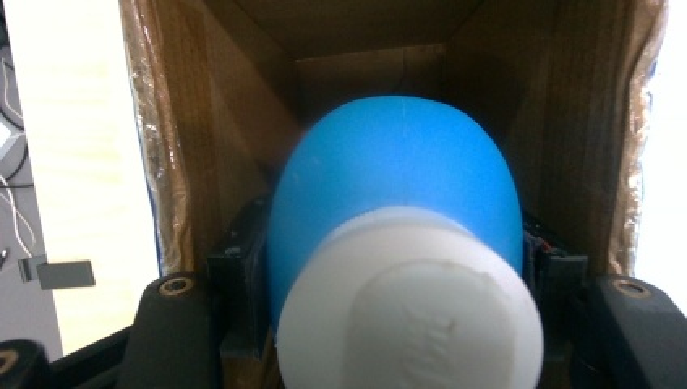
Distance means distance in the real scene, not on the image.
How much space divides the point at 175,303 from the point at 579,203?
3.09 inches

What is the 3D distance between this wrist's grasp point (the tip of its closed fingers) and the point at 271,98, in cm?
8.0

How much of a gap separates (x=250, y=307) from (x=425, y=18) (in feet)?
0.49

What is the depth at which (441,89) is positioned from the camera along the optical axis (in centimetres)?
21.8

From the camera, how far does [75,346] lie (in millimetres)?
290

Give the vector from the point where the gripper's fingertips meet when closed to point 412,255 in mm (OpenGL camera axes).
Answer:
(1, -2, 58)

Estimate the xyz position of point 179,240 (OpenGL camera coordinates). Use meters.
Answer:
(-0.031, -0.009, -0.066)

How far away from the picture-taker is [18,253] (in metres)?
0.31

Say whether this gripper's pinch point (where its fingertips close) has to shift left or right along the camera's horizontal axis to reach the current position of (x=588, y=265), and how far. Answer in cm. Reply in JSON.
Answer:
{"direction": "right", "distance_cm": 3.8}

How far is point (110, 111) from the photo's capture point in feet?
0.84

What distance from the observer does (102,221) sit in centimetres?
27.0

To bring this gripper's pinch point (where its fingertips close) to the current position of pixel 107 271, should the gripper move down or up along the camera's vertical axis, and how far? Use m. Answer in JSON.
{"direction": "down", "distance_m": 0.053}

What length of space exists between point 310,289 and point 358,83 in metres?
0.19

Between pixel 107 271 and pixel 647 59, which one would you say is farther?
pixel 107 271

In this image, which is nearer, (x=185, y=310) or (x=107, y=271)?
(x=185, y=310)

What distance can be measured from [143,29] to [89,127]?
24.3 centimetres

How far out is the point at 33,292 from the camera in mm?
307

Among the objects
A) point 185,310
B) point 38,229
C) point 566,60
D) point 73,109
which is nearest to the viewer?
point 185,310

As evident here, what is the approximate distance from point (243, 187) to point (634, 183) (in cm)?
8.7

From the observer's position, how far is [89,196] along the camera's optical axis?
0.27 metres

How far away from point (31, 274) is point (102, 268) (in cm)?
8.6

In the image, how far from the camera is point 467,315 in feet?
0.18

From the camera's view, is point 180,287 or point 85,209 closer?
point 180,287

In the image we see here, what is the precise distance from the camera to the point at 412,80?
221mm

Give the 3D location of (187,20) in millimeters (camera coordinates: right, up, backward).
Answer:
(-38, 42, -84)

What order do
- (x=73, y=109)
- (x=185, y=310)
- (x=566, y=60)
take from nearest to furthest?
(x=185, y=310) → (x=566, y=60) → (x=73, y=109)

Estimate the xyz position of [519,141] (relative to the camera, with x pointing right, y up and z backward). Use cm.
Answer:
(4.7, 1.4, -9.4)
